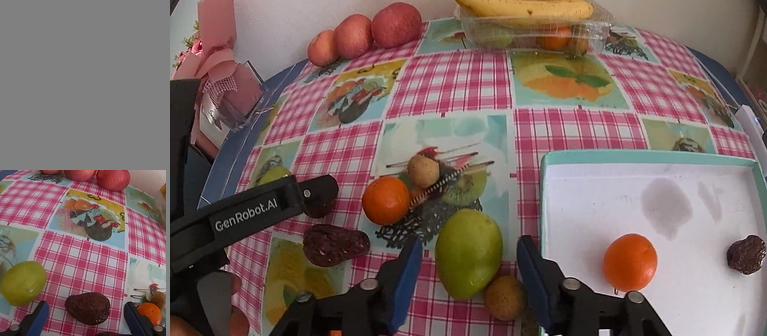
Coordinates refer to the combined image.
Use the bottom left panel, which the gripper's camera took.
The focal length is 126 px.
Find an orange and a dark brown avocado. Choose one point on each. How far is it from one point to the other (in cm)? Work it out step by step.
Orange: pixel (149, 313), depth ≈ 12.3 cm
Dark brown avocado: pixel (87, 311), depth ≈ 11.4 cm
Offset in the image plane ≈ 7.1 cm
Depth offset = 12.3 − 11.4 = 0.9 cm
Straight-line distance = √(offset in the image plane² + depth offset²) = √(7.1² + 0.9²) = 7.2 cm
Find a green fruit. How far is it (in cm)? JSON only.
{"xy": [22, 283], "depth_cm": 10.0}
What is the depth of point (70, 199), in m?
0.195
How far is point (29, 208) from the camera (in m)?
0.169
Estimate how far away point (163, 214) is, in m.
0.207
